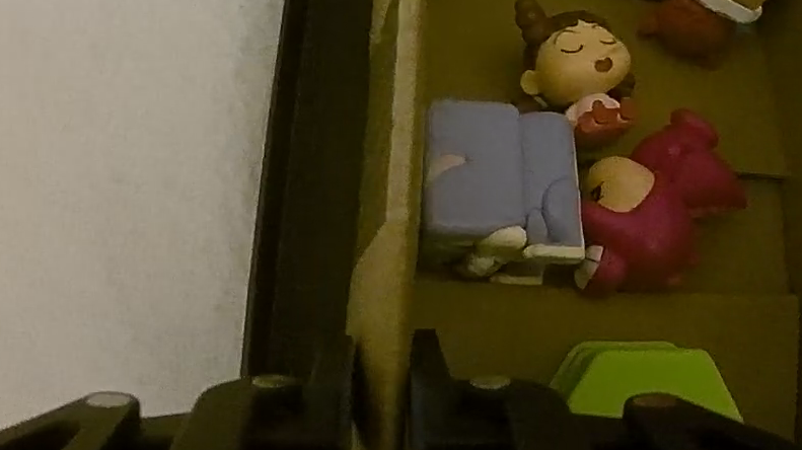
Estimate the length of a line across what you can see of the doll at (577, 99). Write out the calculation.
Physical size ~ 4.2 cm
Edges: (571, 12), (581, 149)
Size in pixels = sqrt((581 - 571)**2 + (149 - 12)**2) = 137 px
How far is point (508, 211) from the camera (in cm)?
18.4
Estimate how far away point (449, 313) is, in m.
0.202
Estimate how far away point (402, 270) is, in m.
0.126
